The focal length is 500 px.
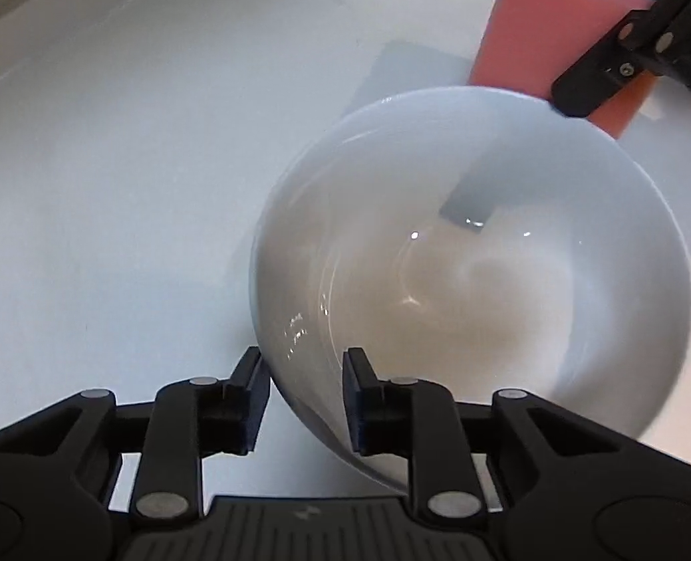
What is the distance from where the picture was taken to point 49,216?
0.260 m

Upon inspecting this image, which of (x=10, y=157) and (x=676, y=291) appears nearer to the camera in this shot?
(x=676, y=291)

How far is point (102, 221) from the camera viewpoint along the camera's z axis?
0.255 m

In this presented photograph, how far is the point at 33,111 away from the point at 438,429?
36.9 centimetres

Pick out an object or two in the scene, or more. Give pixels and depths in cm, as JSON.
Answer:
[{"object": "white bowl", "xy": [477, 263], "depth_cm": 20.2}, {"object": "sponge", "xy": [550, 30], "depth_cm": 16.4}]

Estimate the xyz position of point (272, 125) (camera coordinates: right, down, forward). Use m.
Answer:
(-0.043, -0.091, 0.277)

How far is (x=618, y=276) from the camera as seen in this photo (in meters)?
0.173

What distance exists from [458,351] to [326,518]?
145 mm

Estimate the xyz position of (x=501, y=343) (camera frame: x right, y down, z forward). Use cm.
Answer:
(6.5, 2.7, 19.6)

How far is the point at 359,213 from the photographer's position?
0.184 m

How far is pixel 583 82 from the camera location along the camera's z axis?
16.2 centimetres

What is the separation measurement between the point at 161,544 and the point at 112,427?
0.135ft

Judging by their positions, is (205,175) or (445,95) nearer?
(445,95)

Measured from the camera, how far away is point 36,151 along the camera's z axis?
0.285m

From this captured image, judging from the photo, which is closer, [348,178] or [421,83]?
[348,178]

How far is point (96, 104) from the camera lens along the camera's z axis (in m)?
0.298

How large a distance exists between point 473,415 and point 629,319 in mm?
109

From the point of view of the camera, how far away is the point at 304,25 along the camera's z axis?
31.8 cm
